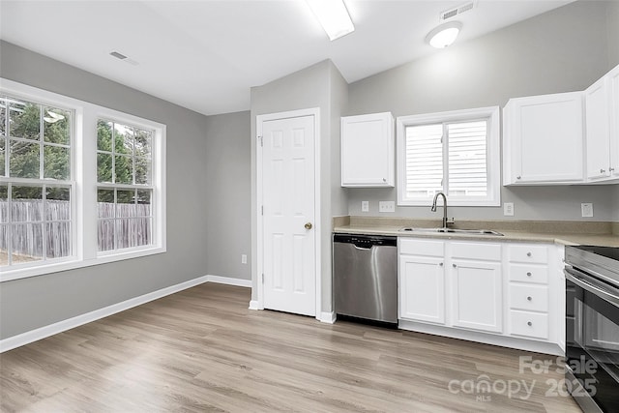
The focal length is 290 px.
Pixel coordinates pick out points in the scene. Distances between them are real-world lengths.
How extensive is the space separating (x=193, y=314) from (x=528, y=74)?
4.27 meters

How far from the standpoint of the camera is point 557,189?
2777 mm

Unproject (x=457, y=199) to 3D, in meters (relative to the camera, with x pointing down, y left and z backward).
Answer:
(-0.07, -1.60, -3.12)

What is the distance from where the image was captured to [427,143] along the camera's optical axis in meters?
3.27

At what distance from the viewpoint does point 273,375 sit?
2049mm

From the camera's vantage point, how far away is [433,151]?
10.6 ft

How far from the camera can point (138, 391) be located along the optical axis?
6.19 feet

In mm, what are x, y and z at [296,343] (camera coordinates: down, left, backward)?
(1194, 114, -2525)

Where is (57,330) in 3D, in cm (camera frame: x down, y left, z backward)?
(116, 237, -273)

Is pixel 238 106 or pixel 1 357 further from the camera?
pixel 238 106

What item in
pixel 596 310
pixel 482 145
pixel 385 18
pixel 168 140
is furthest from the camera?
pixel 168 140

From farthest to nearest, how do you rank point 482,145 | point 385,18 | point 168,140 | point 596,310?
point 168,140
point 482,145
point 385,18
point 596,310

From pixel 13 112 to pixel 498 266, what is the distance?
4.40 m

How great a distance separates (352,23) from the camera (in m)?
2.46

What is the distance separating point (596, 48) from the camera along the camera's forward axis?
2688mm

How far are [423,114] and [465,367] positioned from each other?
2447 mm

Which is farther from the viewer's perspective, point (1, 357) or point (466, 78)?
point (466, 78)

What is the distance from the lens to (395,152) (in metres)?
3.33

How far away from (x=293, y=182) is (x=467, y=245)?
1.79m

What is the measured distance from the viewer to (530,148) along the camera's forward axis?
2.58m

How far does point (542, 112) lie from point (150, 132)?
172 inches

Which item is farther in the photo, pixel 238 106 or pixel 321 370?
pixel 238 106

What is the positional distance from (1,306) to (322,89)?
341 centimetres
